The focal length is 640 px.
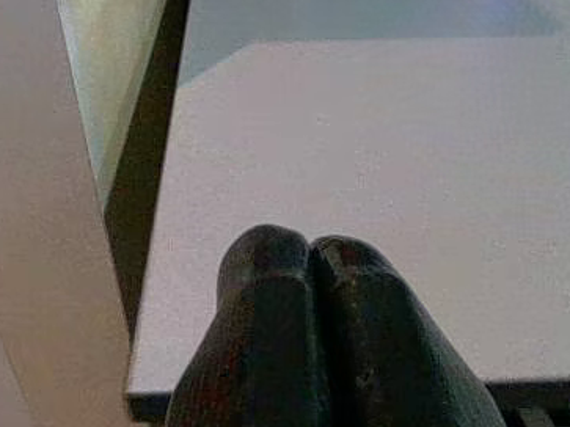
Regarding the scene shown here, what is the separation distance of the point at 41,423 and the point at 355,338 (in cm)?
48.0

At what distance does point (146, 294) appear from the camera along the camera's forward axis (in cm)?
25.7

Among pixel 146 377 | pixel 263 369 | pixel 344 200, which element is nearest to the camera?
pixel 263 369

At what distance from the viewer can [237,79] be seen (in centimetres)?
42.0

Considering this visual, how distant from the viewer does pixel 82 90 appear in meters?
0.315

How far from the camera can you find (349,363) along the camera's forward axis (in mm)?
67

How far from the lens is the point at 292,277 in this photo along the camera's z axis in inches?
3.09

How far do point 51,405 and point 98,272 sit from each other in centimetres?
15.5

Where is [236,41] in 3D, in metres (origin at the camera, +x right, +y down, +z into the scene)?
(-0.037, -0.128, 0.470)

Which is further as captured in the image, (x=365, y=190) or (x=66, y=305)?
(x=66, y=305)

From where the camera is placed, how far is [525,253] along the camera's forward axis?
0.894 ft

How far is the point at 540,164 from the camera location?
0.331 m

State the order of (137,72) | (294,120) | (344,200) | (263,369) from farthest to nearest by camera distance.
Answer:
1. (137,72)
2. (294,120)
3. (344,200)
4. (263,369)

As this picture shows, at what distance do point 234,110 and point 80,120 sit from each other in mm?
101

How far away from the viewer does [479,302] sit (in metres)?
0.249

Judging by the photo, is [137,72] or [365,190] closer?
[365,190]

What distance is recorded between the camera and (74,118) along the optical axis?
1.031 feet

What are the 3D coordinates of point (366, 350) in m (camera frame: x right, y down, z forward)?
(0.008, 0.014, 0.067)

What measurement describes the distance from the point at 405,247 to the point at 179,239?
10.0 centimetres

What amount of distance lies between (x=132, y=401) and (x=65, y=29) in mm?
173

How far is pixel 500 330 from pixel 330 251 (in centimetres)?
17.1

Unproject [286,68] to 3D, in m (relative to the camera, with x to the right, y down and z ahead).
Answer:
(0.000, -0.100, 0.433)
